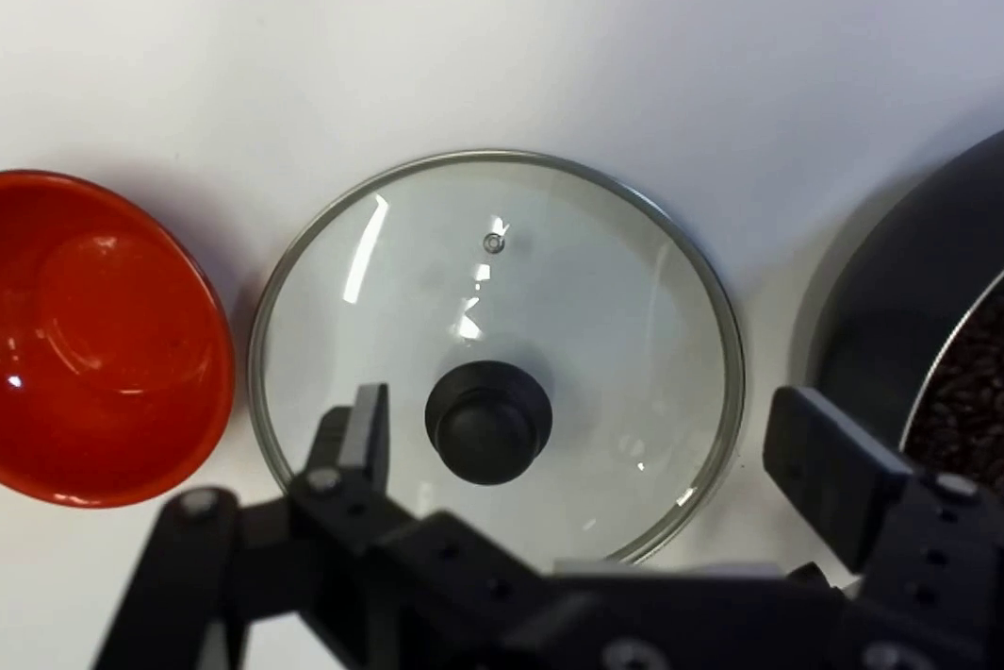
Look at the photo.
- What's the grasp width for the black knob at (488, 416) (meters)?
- 0.056 m
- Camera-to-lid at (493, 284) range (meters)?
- 0.340 m
